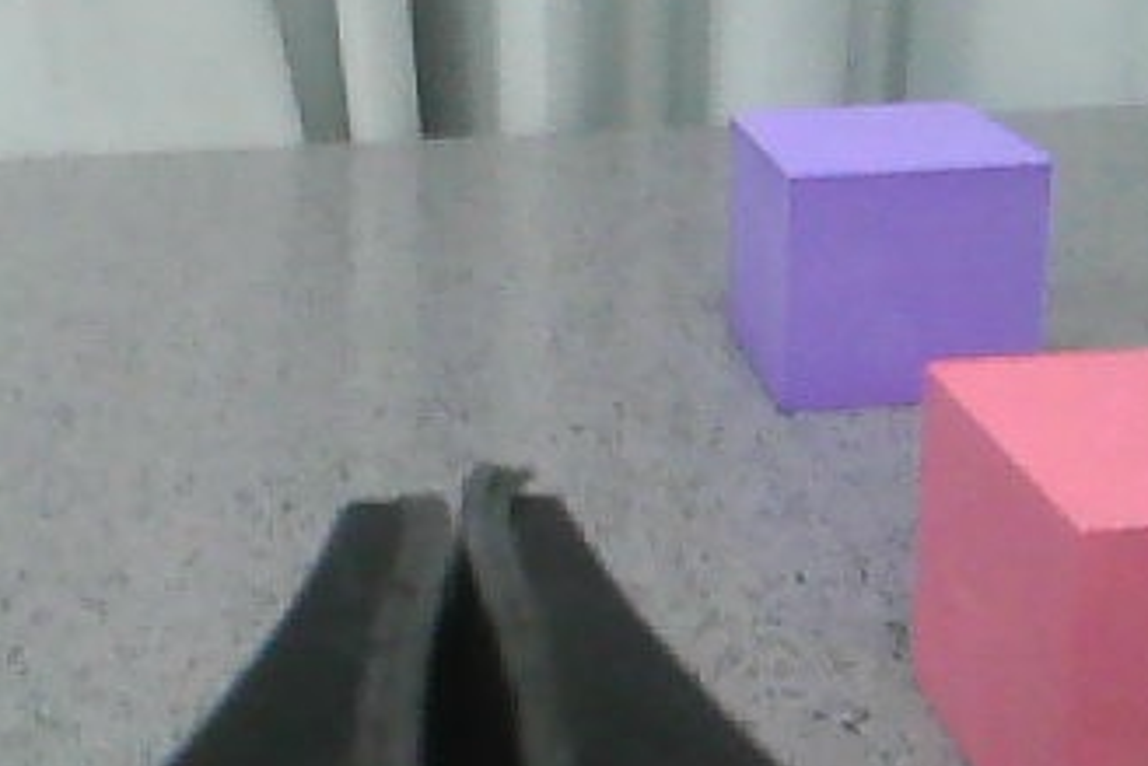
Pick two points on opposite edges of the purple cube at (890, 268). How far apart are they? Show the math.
True size ≈ 7.6 cm
Edge pixels: (890, 106), (890, 403)
Size in the image = 403 − 106 = 297 px
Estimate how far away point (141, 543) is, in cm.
35.4
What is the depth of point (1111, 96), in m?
0.674
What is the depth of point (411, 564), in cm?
10.7
